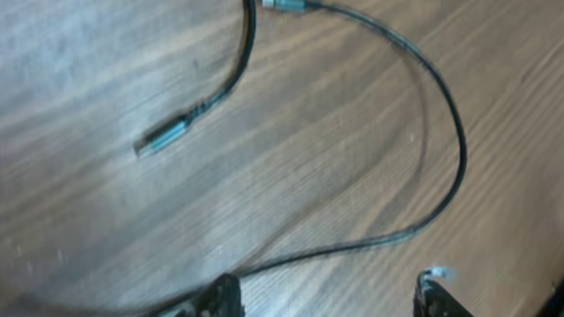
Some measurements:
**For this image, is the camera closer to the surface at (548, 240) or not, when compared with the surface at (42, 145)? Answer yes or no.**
no

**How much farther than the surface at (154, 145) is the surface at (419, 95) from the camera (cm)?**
7.6cm

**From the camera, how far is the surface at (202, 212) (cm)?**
25.7cm

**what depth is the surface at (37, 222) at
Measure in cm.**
22.4cm

